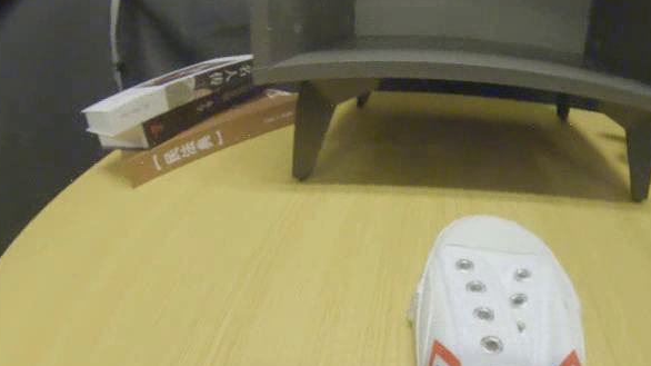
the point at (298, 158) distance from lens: 36 centimetres.
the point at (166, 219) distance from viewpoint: 34 centimetres.
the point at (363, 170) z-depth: 38 centimetres.
